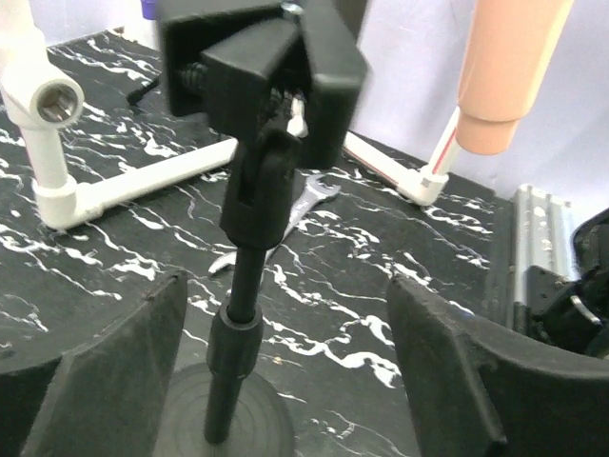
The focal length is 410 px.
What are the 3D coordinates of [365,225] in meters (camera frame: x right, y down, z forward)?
(0.072, -0.004, 0.486)

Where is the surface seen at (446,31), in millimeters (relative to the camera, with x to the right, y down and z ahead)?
(187, -259, 545)

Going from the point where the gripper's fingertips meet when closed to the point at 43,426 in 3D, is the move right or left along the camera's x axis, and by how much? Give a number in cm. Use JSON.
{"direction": "left", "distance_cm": 3.4}

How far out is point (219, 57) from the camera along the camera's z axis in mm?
94

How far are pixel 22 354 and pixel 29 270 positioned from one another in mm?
317

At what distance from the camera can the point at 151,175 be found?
16.73 inches

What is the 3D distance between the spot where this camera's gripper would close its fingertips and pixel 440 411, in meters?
0.069

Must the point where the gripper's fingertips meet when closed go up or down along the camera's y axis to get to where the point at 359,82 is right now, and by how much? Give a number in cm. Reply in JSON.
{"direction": "up", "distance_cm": 5.4}

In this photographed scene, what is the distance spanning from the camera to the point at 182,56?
10.1cm

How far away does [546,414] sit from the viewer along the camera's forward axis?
58 millimetres

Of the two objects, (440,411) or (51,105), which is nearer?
(440,411)

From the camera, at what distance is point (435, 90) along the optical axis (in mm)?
594

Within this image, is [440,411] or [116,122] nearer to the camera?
[440,411]

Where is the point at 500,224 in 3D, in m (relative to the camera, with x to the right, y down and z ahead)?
(0.266, -0.006, 0.567)

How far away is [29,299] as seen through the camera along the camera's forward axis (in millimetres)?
317

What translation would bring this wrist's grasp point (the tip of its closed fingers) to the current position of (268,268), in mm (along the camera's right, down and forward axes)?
(-28, 20, 252)

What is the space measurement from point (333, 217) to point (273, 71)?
38.9 cm

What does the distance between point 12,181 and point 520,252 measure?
0.583m

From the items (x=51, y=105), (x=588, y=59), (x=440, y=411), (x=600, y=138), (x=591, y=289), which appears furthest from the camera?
(x=600, y=138)

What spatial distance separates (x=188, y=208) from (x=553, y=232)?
0.485 meters

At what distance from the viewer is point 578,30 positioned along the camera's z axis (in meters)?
0.496

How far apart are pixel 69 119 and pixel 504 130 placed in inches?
10.78

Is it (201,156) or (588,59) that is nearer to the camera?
(201,156)

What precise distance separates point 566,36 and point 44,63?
558 mm

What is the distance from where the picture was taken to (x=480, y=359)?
0.258 ft

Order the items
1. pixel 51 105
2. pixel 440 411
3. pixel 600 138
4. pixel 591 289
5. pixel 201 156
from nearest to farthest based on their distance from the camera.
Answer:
1. pixel 440 411
2. pixel 51 105
3. pixel 591 289
4. pixel 201 156
5. pixel 600 138

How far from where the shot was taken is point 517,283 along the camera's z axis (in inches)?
18.84
